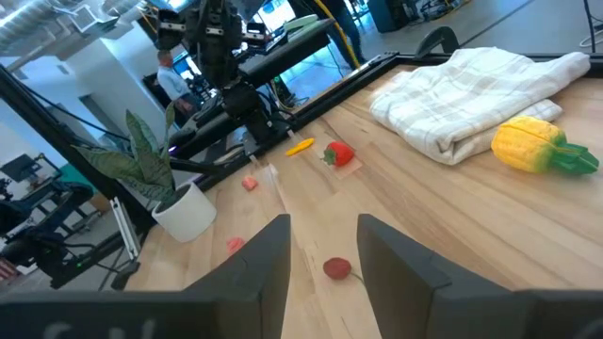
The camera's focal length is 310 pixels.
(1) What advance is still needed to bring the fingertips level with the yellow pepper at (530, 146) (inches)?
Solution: 6.3
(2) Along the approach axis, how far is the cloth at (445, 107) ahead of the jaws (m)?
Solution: 0.316
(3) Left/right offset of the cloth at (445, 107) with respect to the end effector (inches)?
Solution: 7.3 to the right
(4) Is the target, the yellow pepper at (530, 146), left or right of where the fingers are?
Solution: right
